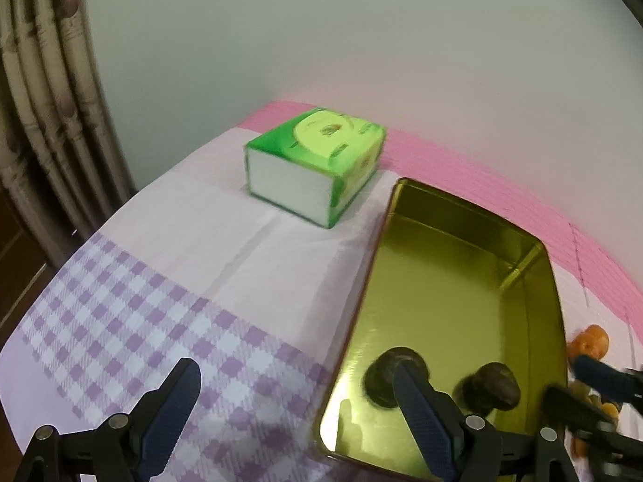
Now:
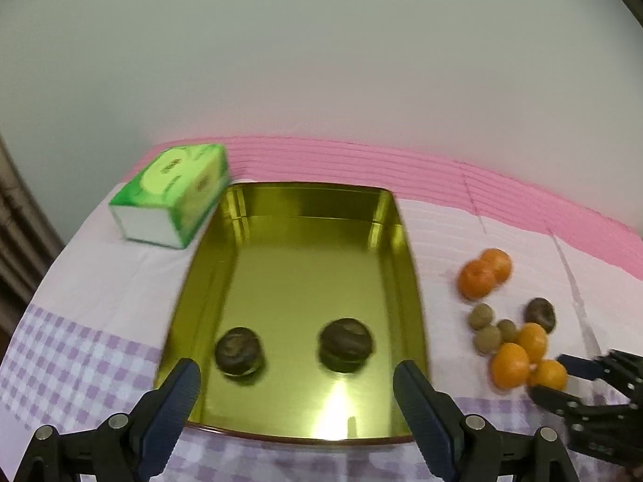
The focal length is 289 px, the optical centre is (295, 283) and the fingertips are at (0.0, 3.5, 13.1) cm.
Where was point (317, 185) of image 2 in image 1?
[486, 213]
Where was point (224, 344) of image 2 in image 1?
[390, 364]
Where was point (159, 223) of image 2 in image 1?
[311, 189]
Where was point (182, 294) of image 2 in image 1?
[363, 290]
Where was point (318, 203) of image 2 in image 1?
[476, 229]
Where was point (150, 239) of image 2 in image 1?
[283, 203]
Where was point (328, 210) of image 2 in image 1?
[482, 240]
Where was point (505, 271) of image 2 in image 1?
[603, 351]
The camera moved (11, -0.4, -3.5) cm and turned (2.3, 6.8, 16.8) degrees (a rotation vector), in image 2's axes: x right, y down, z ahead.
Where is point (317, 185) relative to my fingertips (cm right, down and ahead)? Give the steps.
Same point in image 1: (486, 213)
Lens distortion: too large to triangulate
Depth by eye ≈ 29.6 cm
Right of the camera ≈ 2.3 cm
Down from the camera ≈ -10.5 cm
From the fingertips = (right, down, depth) − fingertips = (2.3, -10.5, 29.6) − (0.0, 3.5, 13.1) = (2.3, -14.0, 16.5) cm
Between the fingers? no
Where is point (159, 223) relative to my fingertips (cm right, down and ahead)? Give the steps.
Same point in image 1: (311, 189)
Lens distortion: too large to triangulate
Depth by eye ≈ 28.3 cm
Right of the camera ≈ -14.6 cm
Down from the camera ≈ -6.5 cm
From the fingertips = (right, down, depth) − fingertips = (-14.6, -6.5, 28.3) − (0.0, 3.5, 13.1) = (-14.6, -10.0, 15.2) cm
Between the fingers? no
